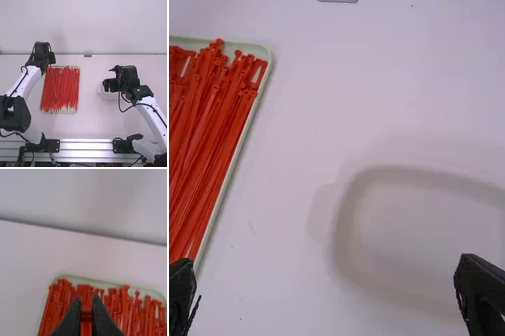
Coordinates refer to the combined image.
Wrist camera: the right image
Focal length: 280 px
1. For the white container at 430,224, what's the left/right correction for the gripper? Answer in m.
0.11 metres to the right, approximately.
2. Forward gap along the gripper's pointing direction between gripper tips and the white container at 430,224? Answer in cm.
Estimated 17 centimetres.
